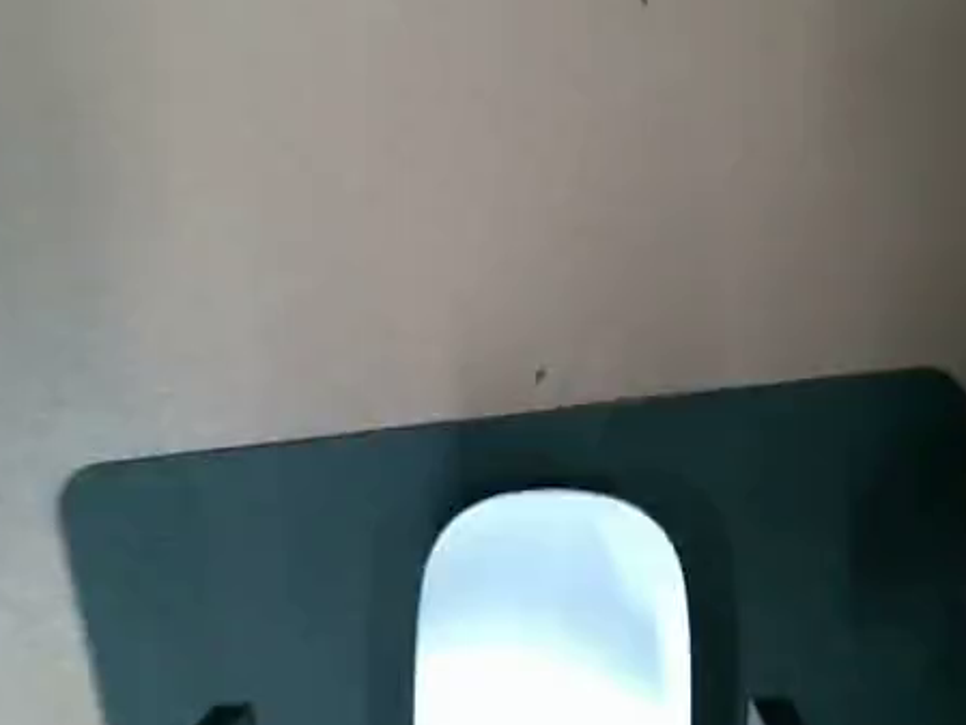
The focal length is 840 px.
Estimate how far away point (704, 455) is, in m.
0.186
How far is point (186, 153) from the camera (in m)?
0.179
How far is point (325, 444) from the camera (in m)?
0.187
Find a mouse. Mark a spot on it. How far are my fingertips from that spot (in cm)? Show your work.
Where the fingertips would meet: pixel (510, 708), depth: about 15.6 cm
Mouse: pixel (549, 633), depth: about 17.3 cm
Forward = object depth - fingertip depth = 17.3 - 15.6 = 1.7 cm
Right of the fingertips: about 0.7 cm
Down from the fingertips: about -0.9 cm
Distance = sqrt(forward^2 + right^2 + down^2) = sqrt(1.7^2 + 0.7^2 + (-0.9)^2) = 2.0 cm
